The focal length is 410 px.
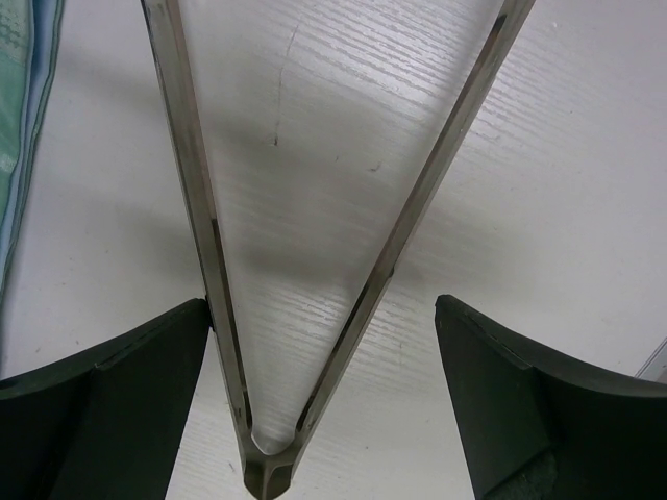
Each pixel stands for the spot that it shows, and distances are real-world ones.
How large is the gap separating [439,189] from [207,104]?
0.289 feet

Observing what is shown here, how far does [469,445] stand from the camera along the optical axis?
11.3cm

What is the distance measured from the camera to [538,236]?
0.156 metres

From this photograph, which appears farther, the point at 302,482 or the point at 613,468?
the point at 302,482

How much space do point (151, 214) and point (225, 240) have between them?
30 millimetres

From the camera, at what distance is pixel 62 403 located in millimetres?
71

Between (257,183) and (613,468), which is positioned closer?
(613,468)

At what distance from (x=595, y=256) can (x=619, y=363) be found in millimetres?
52

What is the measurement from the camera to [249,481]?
20.1 centimetres

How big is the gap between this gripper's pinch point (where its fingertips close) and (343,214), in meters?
0.036

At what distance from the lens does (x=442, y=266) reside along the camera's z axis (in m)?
0.162

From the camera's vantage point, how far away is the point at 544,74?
137 millimetres

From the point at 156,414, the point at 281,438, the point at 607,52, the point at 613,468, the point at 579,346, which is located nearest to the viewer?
the point at 613,468

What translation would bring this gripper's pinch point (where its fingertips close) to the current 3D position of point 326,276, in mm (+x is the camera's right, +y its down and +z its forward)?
(2, -10, 16)

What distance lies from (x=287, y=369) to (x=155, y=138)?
0.352 feet

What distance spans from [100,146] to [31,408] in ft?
0.374

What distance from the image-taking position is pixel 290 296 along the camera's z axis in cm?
16.8

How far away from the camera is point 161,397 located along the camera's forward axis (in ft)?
0.357

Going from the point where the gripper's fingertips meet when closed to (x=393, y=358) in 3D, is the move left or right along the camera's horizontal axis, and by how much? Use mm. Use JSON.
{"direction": "right", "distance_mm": 30}

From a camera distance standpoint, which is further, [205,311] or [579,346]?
[579,346]

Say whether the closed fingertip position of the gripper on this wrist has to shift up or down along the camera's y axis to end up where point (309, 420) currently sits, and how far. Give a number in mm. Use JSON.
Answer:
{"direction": "down", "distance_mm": 58}

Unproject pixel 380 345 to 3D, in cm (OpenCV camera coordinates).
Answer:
(1.9, 3.9, 17.5)

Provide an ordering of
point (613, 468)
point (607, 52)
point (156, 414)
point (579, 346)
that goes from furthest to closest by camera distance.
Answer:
point (579, 346), point (607, 52), point (156, 414), point (613, 468)

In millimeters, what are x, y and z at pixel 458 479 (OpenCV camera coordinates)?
(59, 110, 198)

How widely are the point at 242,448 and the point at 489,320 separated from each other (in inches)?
5.49

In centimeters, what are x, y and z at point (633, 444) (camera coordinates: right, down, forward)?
(3.9, 2.5, 5.3)

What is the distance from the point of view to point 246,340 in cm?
17.6
